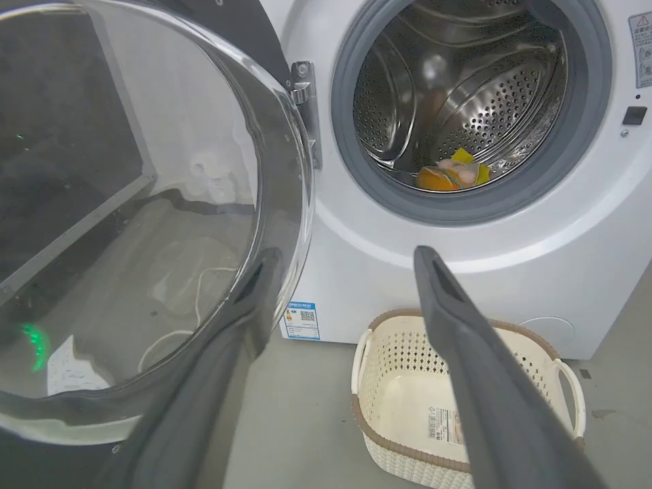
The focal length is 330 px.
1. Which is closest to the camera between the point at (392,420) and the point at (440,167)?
point at (392,420)
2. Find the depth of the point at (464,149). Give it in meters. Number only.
0.745
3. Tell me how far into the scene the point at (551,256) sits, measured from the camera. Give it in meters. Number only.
0.470
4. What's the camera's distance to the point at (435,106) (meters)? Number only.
0.743
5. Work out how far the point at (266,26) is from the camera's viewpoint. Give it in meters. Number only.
0.319
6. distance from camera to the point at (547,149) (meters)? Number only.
0.438
